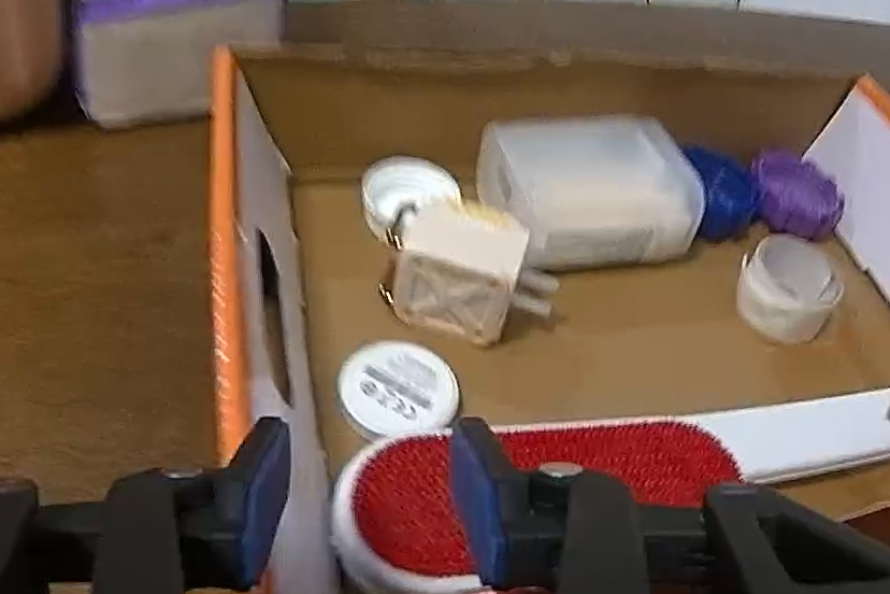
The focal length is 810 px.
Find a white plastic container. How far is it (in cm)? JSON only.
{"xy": [592, 188], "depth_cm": 31.6}
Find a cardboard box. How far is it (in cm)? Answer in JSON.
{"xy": [603, 339], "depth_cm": 30.8}
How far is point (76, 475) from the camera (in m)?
0.244
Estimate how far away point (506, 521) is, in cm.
10.0
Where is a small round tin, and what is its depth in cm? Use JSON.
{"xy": [399, 387], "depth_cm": 27.0}
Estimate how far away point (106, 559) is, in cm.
7.8
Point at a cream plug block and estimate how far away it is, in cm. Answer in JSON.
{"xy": [463, 280], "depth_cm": 28.0}
